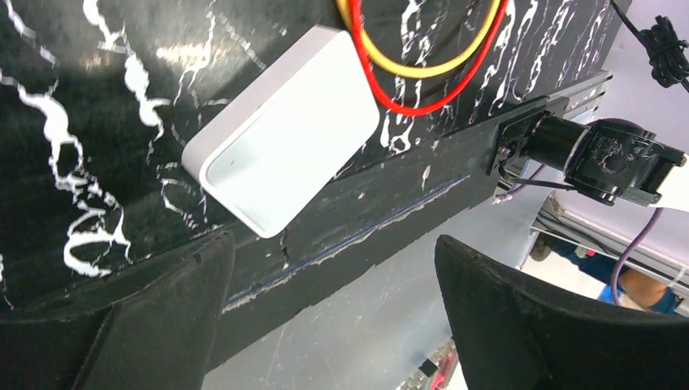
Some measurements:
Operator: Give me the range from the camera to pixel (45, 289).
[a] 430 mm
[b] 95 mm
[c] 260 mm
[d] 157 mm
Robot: d
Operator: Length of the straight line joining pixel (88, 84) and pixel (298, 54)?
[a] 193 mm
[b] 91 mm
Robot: b
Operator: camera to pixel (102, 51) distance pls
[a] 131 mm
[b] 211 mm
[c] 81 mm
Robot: a
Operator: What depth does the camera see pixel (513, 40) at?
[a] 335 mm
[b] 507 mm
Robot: a
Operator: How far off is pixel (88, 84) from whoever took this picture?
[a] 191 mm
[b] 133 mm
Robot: b
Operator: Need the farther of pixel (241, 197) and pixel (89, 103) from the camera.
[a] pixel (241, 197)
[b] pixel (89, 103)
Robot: a
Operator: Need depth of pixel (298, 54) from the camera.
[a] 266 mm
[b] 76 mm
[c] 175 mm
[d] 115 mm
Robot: c
